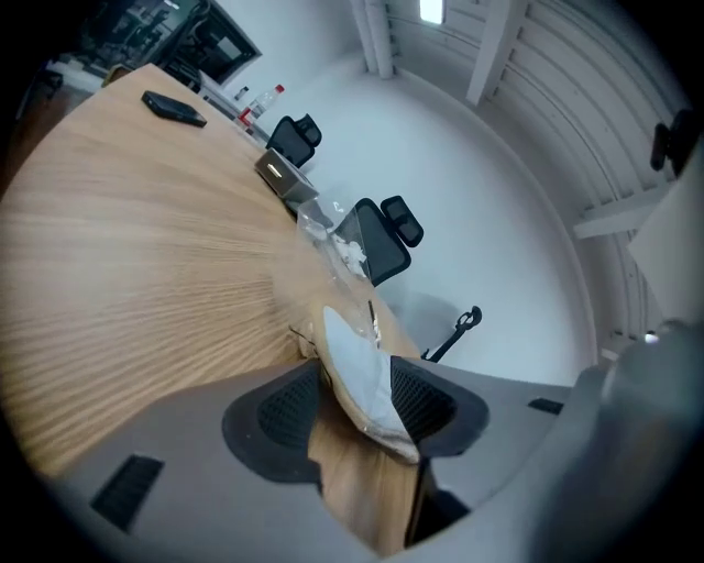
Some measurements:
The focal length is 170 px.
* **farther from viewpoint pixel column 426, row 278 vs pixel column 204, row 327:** pixel column 426, row 278
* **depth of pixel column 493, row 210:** 122 cm
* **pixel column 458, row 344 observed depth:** 138 cm
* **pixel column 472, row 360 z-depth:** 136 cm
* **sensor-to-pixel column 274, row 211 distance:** 30 cm
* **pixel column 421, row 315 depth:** 144 cm
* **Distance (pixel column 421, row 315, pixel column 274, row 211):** 145 cm
